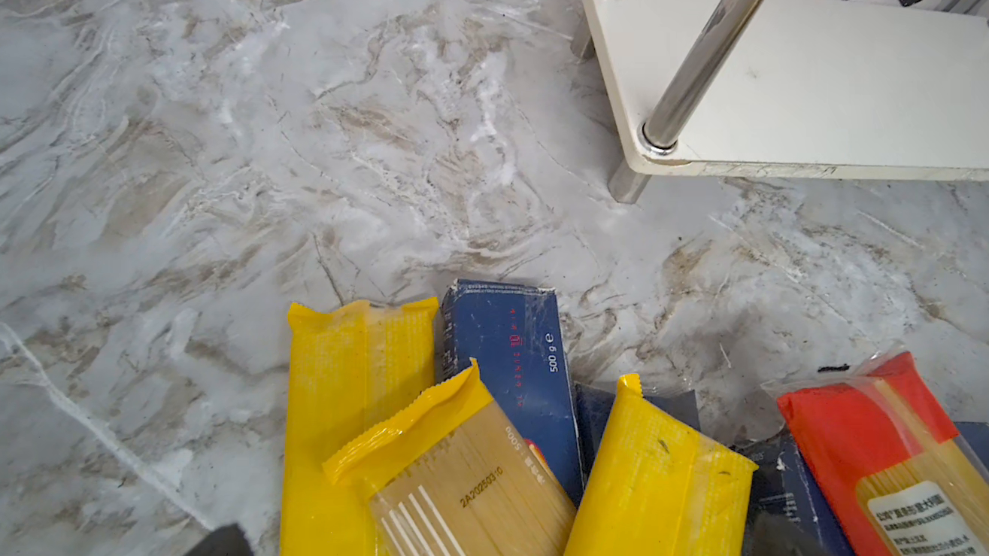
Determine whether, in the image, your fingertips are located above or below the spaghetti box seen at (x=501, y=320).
The fingertips appear below the spaghetti box seen at (x=501, y=320) in the image.
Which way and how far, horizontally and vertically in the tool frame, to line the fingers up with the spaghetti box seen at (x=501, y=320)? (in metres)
Move 0.003 metres to the left and 0.083 metres down.
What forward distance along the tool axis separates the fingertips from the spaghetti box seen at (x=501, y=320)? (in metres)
Something like 0.201 metres.
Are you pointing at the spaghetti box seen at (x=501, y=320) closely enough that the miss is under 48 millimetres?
Nope
